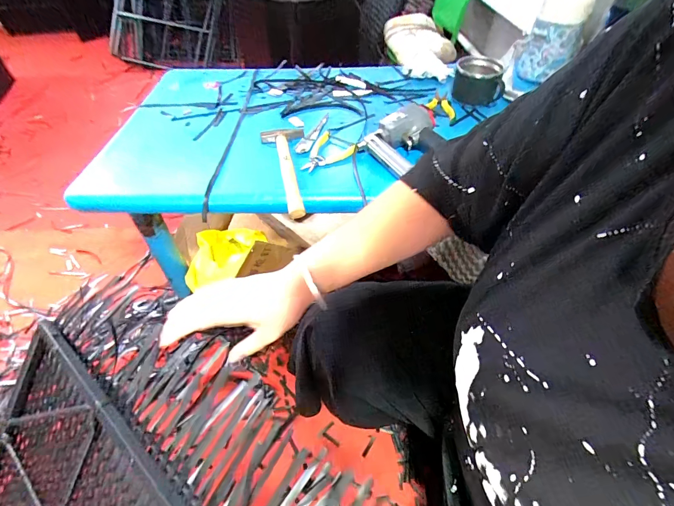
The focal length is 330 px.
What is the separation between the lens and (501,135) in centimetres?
29.1

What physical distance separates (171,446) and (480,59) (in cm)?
99.3

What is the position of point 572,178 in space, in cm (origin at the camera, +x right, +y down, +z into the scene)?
(16.1, -5.1, 22.8)

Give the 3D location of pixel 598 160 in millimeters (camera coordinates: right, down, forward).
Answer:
(166, -59, 211)

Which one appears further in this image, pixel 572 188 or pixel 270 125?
pixel 270 125

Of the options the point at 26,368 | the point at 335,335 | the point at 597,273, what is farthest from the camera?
the point at 26,368

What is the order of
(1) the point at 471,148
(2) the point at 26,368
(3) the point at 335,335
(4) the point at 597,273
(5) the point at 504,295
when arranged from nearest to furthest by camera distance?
(4) the point at 597,273
(5) the point at 504,295
(1) the point at 471,148
(3) the point at 335,335
(2) the point at 26,368

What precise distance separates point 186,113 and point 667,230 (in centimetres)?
92.1

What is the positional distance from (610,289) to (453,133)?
0.68 m

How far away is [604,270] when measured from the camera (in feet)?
0.61

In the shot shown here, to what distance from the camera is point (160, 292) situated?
1.09 m

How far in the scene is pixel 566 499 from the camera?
0.18 m

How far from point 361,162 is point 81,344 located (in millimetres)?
575

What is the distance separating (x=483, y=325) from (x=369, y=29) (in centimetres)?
203.7

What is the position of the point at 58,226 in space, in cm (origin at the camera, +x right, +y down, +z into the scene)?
(-110.7, -10.7, 131.9)

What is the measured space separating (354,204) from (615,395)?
487 mm

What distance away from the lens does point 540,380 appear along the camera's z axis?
203 millimetres

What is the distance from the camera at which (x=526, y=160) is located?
0.27 m

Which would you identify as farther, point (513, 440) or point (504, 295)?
point (504, 295)

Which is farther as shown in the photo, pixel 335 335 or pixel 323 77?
pixel 323 77

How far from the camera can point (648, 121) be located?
0.18 metres

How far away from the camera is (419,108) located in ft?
2.26

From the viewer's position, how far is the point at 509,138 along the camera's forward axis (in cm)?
28.4
